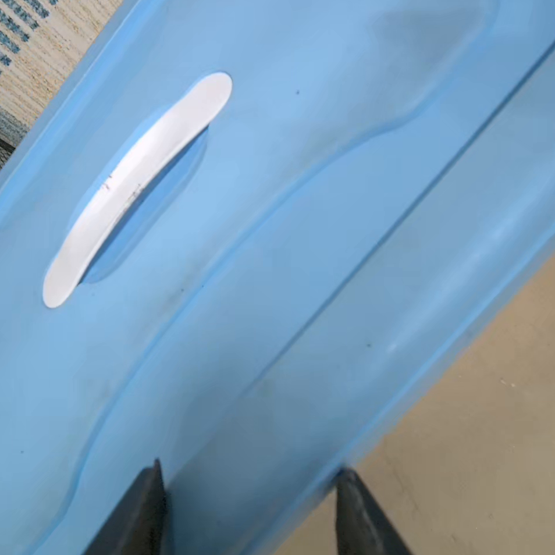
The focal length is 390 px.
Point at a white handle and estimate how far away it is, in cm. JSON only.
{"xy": [192, 112], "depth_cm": 16.7}
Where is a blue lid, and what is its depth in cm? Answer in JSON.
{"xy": [452, 75], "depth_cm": 10.2}
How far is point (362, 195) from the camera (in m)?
0.105
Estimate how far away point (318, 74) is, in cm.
13.3
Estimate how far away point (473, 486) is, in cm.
21.5
